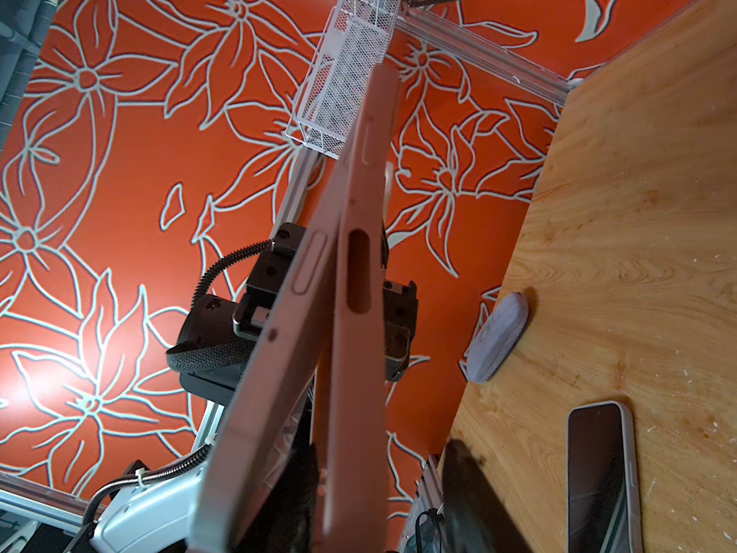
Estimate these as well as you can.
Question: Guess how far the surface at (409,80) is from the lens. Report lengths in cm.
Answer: approx. 69.9cm

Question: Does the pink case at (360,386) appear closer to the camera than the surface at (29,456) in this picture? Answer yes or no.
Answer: yes

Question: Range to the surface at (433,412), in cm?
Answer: approx. 74.7cm

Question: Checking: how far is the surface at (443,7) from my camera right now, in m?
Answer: approx. 0.636m

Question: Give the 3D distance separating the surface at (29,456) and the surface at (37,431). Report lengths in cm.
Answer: approx. 4.4cm

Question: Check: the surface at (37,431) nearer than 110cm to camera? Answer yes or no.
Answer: yes

